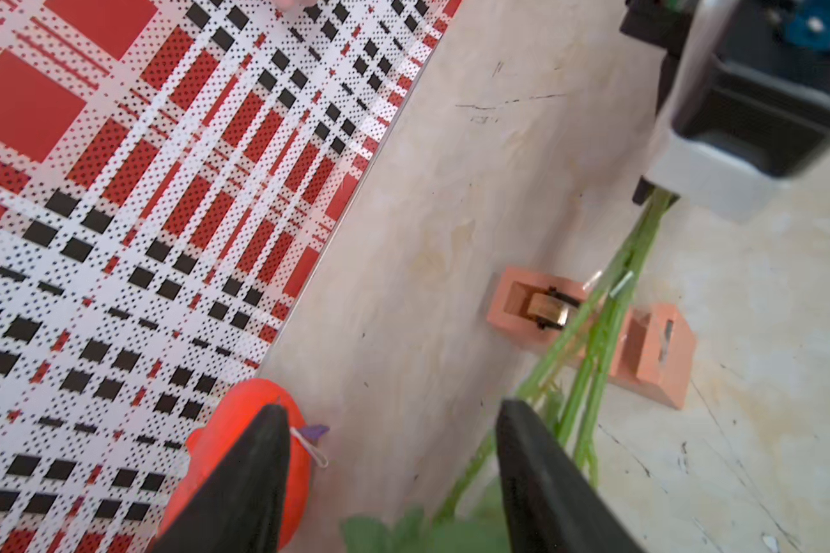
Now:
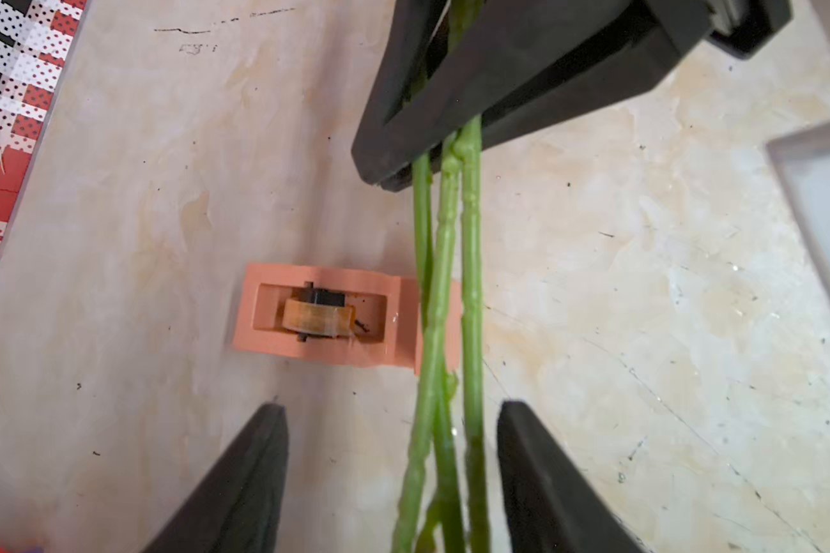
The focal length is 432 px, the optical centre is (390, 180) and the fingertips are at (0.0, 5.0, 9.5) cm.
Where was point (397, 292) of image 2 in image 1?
[626, 316]
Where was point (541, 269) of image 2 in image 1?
[792, 345]
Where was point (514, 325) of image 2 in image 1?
[751, 389]
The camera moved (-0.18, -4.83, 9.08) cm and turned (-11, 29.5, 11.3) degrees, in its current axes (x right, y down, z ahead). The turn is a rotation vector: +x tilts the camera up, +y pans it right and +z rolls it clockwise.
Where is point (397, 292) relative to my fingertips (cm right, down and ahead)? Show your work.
Same point in image 1: (626, 316)
Lens distortion: small
Without the rotation = (626, 316) rotated by (11, -29.5, -11.3) degrees = (392, 196)
Parallax in y = 196 − 292 = -96 px
Pixels from centre = 196 − 180 = 16 px
Depth = (focal length × move down − pixels from centre × move ahead) ÷ parallax = (432 × (-4.83) − 16 × 9.08) ÷ (-96) = (-2086.56 − 145.28) ÷ (-96) = -2231.84 ÷ (-96) = 23.2 cm
Right of the camera ≈ 0.4 cm
Down from the camera ≈ 5.6 cm
Offset = (right, down, depth) − fingertips = (0.4, 5.6, 23.2) − (0.0, 5.0, 9.5) = (0.4, 0.6, 13.7) cm
Between the fingers? no
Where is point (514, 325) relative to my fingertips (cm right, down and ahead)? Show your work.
Same point in image 1: (751, 389)
Lens distortion: small
Without the rotation = (751, 389) rotated by (11, -29.5, -11.3) degrees = (477, 224)
Parallax in y = 224 − 325 = -101 px
Pixels from centre = 224 − 180 = 44 px
Depth = (focal length × move down − pixels from centre × move ahead) ÷ parallax = (432 × (-4.83) − 44 × 9.08) ÷ (-101) = (-2086.56 − 399.52) ÷ (-101) = -2486.08 ÷ (-101) = 24.6 cm
Right of the camera ≈ 7.1 cm
Down from the camera ≈ 7.7 cm
Offset = (right, down, depth) − fingertips = (7.1, 7.7, 24.6) − (0.0, 5.0, 9.5) = (7.1, 2.7, 15.1) cm
Between the fingers? no
